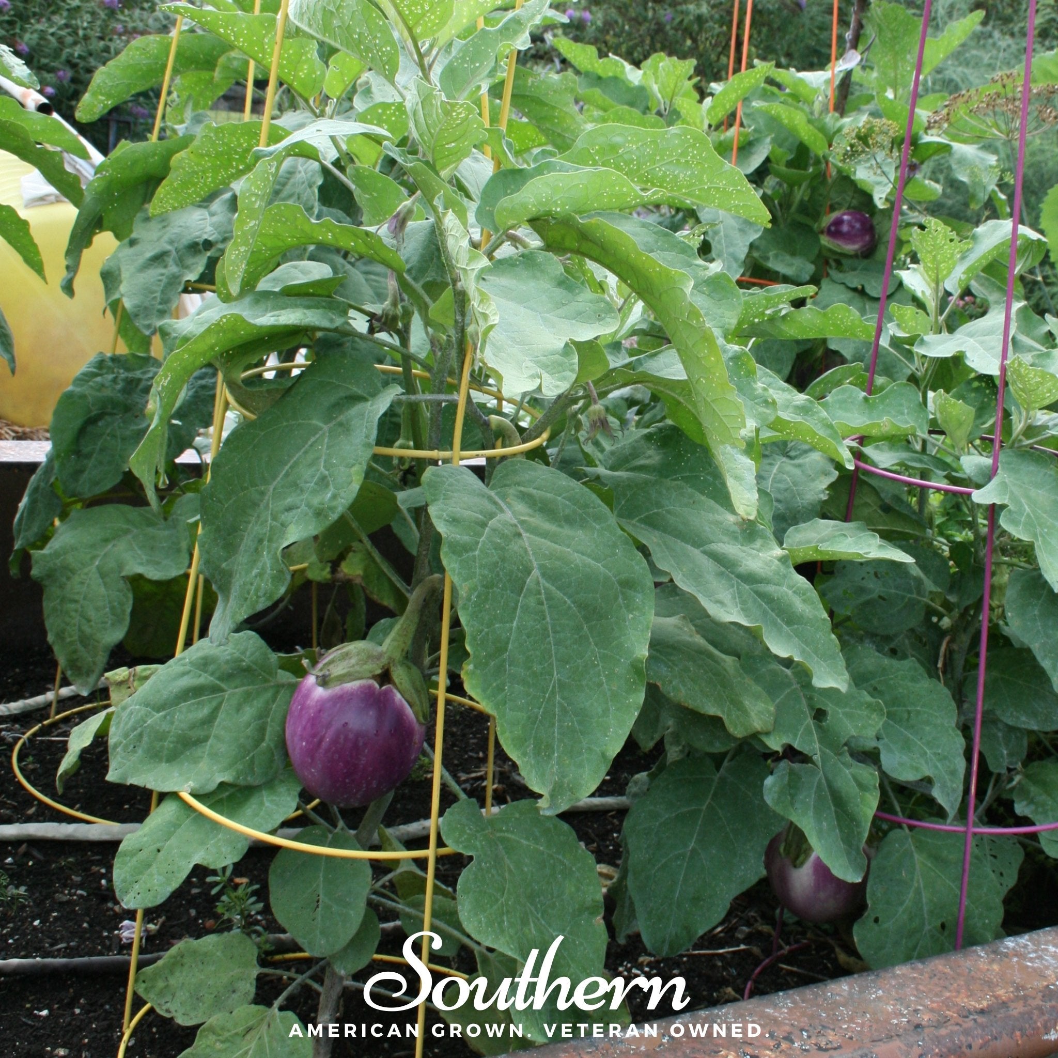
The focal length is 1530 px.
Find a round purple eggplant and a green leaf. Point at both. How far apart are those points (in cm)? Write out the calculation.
Round purple eggplant: at (351, 740), depth ≈ 102.9 cm
Green leaf: at (547, 619), depth ≈ 100.0 cm
Offset across the image ≈ 15.5 cm
Depth offset = 102.9 - 100.0 = 2.9 cm
Total distance = √(offset across the image² + depth offset²) = √(15.5² + 2.9²) = 15.8 cm
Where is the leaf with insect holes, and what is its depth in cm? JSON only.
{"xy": [201, 978], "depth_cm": 111.5}
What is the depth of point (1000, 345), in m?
1.378
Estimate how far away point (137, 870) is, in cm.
105.4
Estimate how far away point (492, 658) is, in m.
0.975
